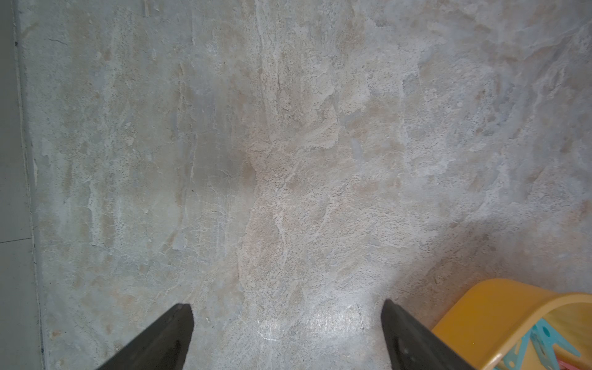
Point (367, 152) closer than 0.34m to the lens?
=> Yes
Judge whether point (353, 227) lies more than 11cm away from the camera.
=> Yes
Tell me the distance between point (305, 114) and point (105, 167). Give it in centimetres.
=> 20.2cm
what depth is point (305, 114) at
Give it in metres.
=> 0.203m
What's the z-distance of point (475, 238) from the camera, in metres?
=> 0.203m
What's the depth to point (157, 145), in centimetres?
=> 20.3cm
